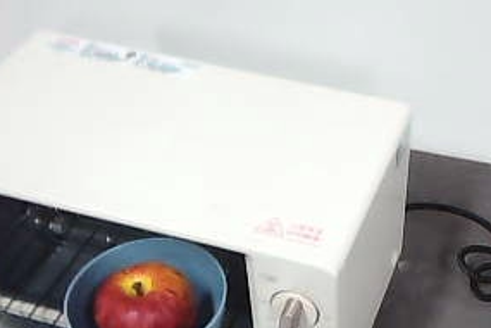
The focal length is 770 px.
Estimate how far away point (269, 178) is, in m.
0.580
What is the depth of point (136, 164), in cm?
58.9
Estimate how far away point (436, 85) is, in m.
0.871
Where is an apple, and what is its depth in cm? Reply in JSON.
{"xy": [147, 308], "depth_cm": 57.0}
